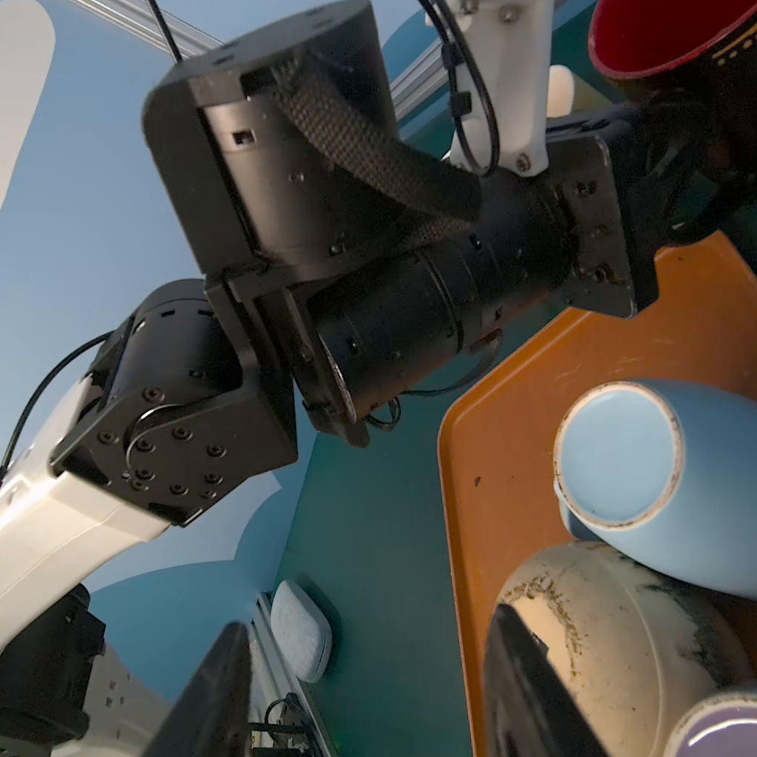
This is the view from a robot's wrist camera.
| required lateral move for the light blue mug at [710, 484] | right |
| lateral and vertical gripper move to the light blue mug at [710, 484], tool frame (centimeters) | 13.2 to the right, then 2.9 down |
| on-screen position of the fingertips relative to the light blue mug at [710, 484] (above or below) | below |
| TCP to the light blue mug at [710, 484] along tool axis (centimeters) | 7.6 |
